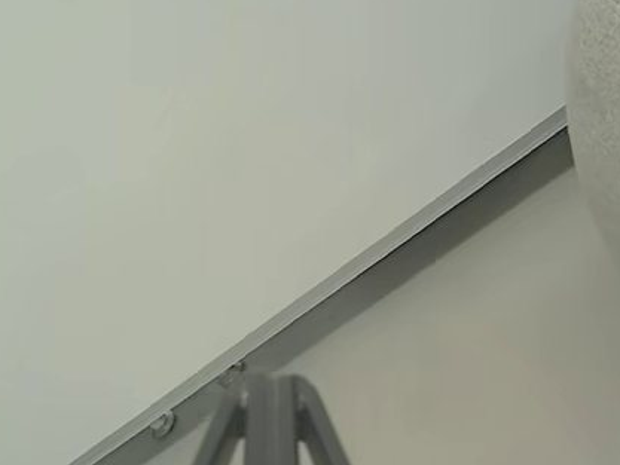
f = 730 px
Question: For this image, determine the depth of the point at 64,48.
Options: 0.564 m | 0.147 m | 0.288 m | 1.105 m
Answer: 0.564 m

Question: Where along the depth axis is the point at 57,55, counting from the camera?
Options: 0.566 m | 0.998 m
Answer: 0.566 m

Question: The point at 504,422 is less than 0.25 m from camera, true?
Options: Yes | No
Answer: No

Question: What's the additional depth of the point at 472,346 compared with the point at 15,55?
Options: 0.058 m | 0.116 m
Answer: 0.116 m

